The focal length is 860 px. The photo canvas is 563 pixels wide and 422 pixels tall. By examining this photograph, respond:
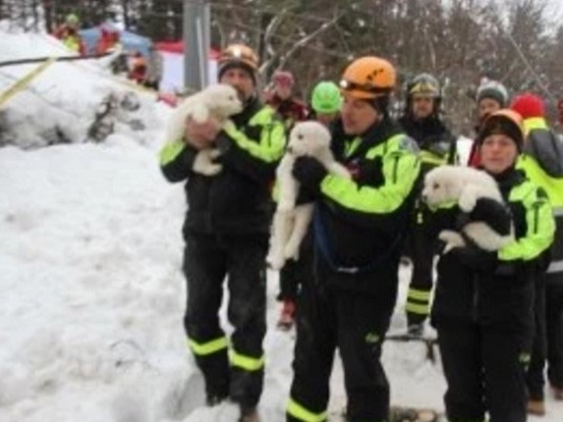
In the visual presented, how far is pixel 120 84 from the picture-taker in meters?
12.3

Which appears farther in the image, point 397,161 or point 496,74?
point 496,74

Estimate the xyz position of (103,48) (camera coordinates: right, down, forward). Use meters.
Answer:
(-4.06, -3.72, 19.95)

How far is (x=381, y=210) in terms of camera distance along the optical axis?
4151 mm

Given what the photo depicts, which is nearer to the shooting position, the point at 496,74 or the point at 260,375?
the point at 260,375

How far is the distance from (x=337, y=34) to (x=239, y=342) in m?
23.8

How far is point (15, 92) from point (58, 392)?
5507 millimetres

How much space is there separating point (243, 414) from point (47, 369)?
1.25 meters

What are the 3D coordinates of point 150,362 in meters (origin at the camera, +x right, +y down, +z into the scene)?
(-0.84, 0.98, 5.60)

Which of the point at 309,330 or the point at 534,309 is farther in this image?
the point at 534,309

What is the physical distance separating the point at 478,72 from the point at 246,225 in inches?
882

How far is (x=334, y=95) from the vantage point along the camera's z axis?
6766 millimetres

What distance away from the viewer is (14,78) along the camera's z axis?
10.4 metres

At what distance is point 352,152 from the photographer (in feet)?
14.5

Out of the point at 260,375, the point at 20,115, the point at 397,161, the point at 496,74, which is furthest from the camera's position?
the point at 496,74

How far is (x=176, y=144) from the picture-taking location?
4.95 meters

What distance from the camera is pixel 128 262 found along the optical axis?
288 inches

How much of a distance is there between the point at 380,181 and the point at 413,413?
1.87m

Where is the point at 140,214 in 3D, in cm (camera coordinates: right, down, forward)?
(-141, 3, 872)

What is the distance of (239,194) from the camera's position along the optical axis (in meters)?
4.87

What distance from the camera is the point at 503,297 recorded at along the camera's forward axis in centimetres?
434

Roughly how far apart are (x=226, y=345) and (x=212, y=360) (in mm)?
118

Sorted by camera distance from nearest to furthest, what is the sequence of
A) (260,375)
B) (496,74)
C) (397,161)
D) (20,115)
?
(397,161), (260,375), (20,115), (496,74)
